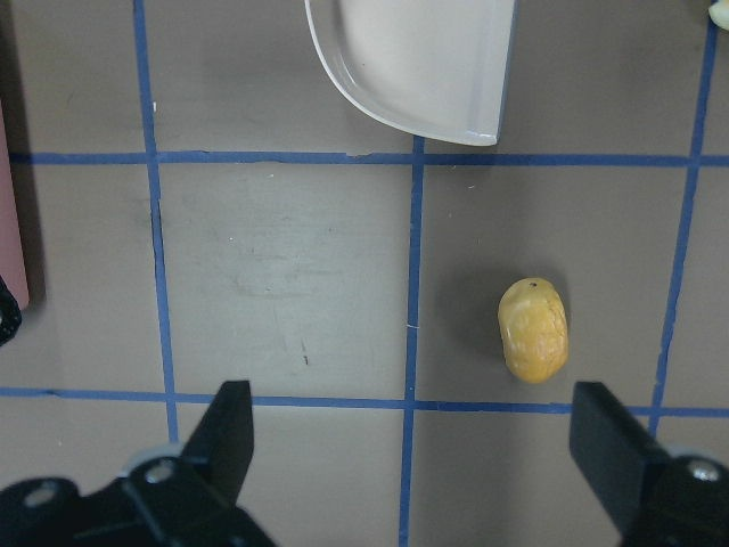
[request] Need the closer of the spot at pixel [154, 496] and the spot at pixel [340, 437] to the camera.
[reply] The spot at pixel [154, 496]
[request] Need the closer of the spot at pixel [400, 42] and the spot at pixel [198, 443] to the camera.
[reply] The spot at pixel [198, 443]
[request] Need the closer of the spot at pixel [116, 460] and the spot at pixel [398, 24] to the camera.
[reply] The spot at pixel [398, 24]
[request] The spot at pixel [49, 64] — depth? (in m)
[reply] 0.455 metres
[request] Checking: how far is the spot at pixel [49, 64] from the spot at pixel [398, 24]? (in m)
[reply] 0.304 metres
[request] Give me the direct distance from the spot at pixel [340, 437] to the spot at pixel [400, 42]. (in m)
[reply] 0.364 metres
